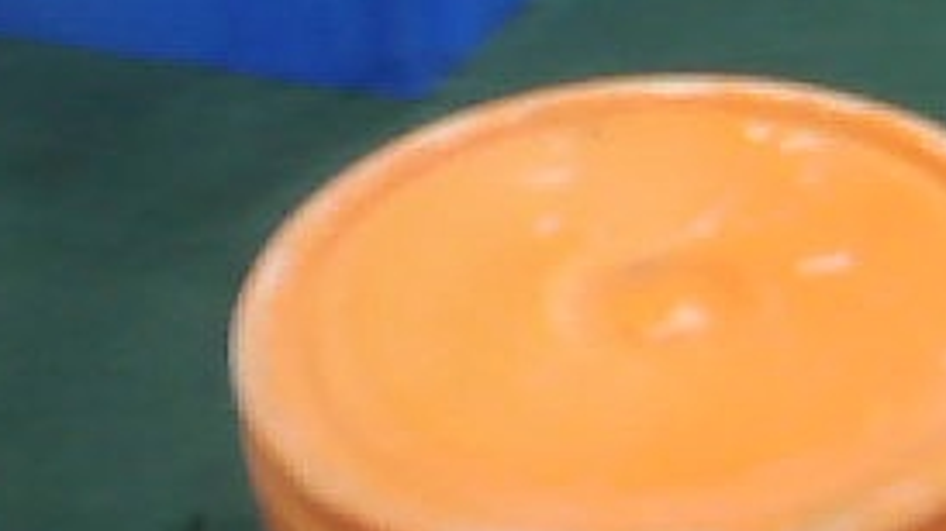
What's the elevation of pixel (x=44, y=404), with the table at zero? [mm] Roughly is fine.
0mm
